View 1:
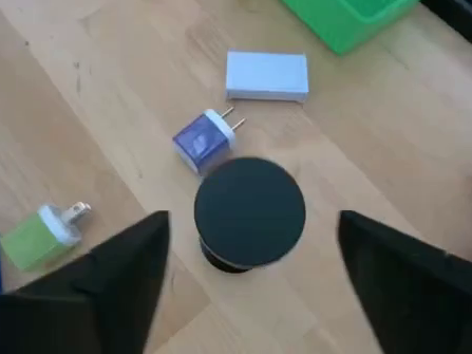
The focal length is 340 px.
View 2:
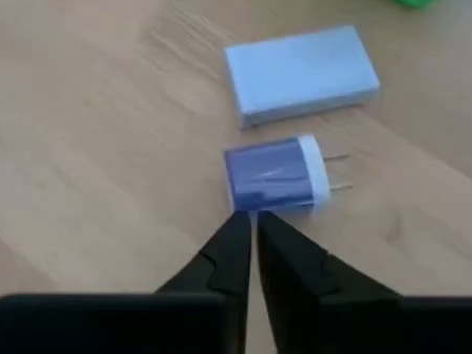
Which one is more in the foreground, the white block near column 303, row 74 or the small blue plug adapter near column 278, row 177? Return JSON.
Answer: {"estimate": "small blue plug adapter"}
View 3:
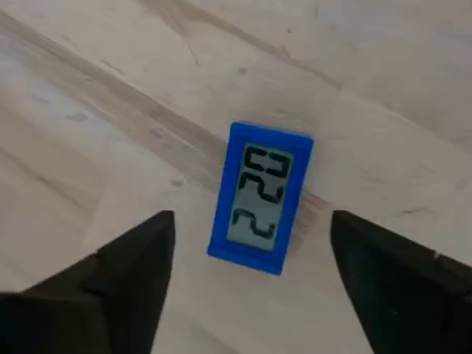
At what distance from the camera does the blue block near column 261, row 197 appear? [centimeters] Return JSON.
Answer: {"estimate_cm": 14.6}
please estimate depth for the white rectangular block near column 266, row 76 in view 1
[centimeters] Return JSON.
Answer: {"estimate_cm": 25.8}
